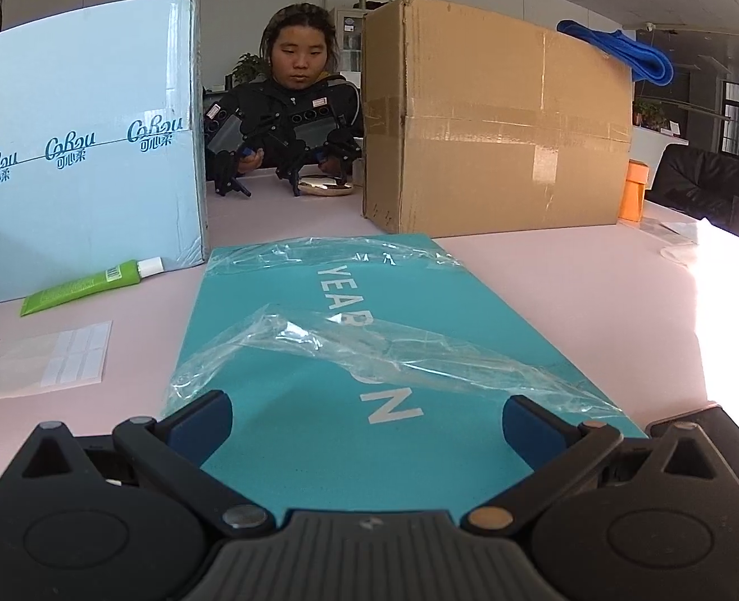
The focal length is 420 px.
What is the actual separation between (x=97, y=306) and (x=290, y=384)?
23.8 centimetres

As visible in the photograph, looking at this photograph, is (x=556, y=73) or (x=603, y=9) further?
(x=603, y=9)

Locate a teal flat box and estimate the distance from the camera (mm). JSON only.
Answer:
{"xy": [363, 360], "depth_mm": 195}

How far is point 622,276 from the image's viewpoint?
377 millimetres

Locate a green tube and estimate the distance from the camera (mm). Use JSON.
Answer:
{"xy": [88, 285], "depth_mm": 316}

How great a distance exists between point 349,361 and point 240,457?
0.240 feet

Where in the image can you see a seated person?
(296, 107)

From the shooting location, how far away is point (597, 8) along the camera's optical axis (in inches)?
144.84

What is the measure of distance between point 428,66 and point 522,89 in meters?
0.129

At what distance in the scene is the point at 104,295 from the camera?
0.323 meters

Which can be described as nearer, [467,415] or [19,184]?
[467,415]

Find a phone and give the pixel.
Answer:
(729,428)

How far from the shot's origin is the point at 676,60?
3942mm

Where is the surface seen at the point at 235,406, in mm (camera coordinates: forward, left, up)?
(162, 55, -43)

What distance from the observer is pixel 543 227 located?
0.523 meters

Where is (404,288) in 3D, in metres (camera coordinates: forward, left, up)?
(0.271, -0.023, 0.008)

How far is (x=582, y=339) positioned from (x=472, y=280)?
9.0cm

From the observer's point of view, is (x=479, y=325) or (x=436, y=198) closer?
(x=479, y=325)

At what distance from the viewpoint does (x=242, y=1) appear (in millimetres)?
2923

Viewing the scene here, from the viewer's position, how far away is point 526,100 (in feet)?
1.416

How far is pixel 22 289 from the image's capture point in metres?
0.309

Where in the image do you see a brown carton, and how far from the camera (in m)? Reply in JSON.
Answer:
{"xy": [493, 124], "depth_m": 0.429}

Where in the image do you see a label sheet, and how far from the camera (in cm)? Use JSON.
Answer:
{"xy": [43, 363], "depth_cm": 22.4}
